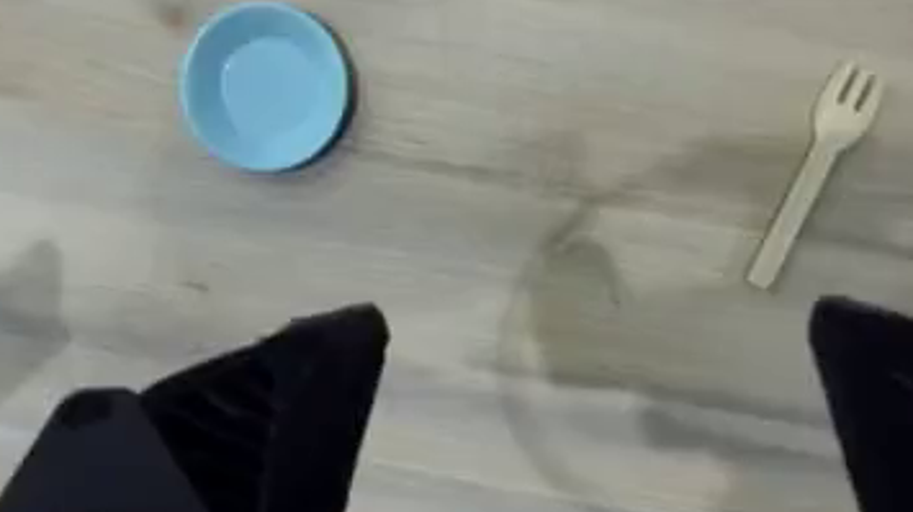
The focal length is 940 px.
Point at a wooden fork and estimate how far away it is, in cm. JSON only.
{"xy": [811, 176], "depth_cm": 44.0}
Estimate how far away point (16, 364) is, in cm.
46.1
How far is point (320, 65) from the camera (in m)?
0.44
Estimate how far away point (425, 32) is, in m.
0.45
